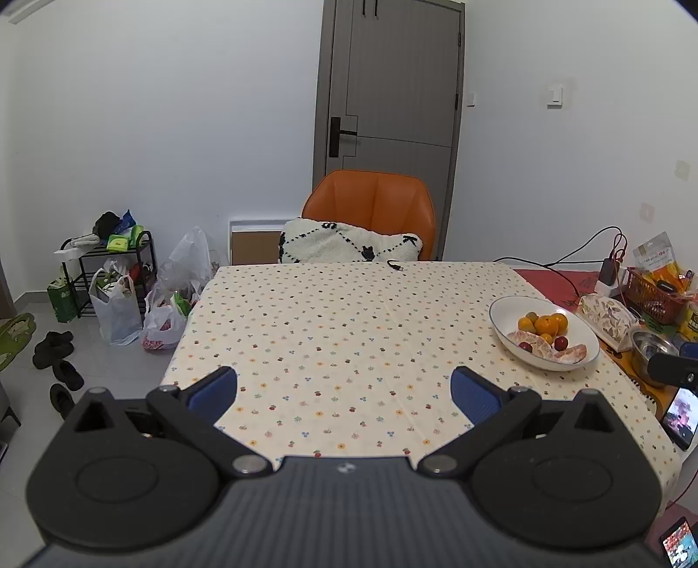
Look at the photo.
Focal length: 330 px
I want to know how far the spot at column 69, row 288 is from the spot at column 150, row 71. Answer in m.
Answer:
1.45 m
How far back is the spot at column 233, row 77 relative to the spot at column 249, row 417, as seen by the camera (m)?
Answer:
1.12 m
Now find how far the spot at column 309, row 38 is from the spot at column 273, row 33. Answer in m.
Answer:
0.21 m
Is the gap between the camera and the spot at column 69, row 288 smaller than 3 m?
Answer:
yes
Is the spot at column 112, row 190 out past 0.7 m from the camera?
Answer:
yes
Is the spot at column 273, row 33 at less than 2.6 m from the camera?
Answer:
yes
Camera-to-spot at column 150, row 71 range (m)?
Answer:
1.30 m
